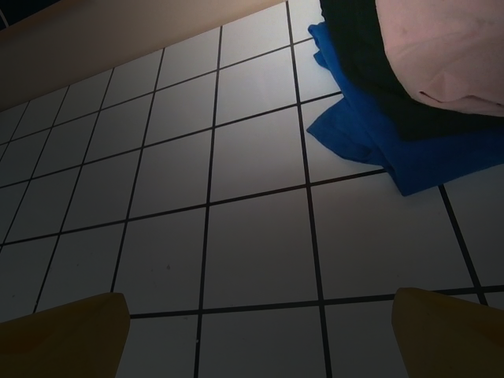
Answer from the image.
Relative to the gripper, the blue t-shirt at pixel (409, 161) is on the right.
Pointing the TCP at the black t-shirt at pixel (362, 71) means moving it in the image up.
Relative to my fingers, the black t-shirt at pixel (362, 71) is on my right.
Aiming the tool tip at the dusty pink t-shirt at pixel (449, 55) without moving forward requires 13.0 centimetres to the right and 6.2 centimetres up.
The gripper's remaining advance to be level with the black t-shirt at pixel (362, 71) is 22.3 centimetres.
